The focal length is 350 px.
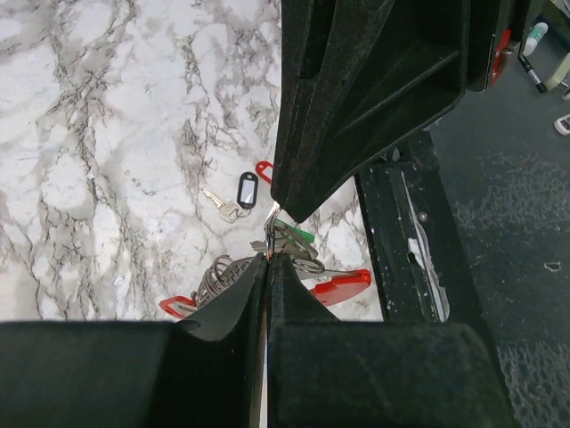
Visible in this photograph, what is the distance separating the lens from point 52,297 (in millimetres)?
323

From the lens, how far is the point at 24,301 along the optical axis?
1.037ft

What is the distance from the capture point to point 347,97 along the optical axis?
4.40 inches

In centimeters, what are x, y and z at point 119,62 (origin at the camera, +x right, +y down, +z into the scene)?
(-21.5, -19.9, 44.1)

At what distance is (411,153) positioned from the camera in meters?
0.487

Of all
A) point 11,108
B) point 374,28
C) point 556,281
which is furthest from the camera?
point 556,281

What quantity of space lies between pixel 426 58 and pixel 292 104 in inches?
1.86

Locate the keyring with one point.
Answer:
(343, 287)

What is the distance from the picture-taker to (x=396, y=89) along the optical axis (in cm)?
11.6

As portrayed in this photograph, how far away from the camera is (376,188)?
1.486 feet

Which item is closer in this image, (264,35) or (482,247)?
(482,247)

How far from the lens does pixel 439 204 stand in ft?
1.520

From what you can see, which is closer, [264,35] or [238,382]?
[238,382]

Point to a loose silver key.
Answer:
(219, 204)

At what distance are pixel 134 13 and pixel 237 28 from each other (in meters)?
0.141

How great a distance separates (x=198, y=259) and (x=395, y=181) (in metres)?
0.272

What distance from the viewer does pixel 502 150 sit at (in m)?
0.532

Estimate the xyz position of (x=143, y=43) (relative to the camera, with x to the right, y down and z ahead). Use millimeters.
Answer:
(-193, -234, 462)

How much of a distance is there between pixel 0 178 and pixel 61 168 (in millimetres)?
56
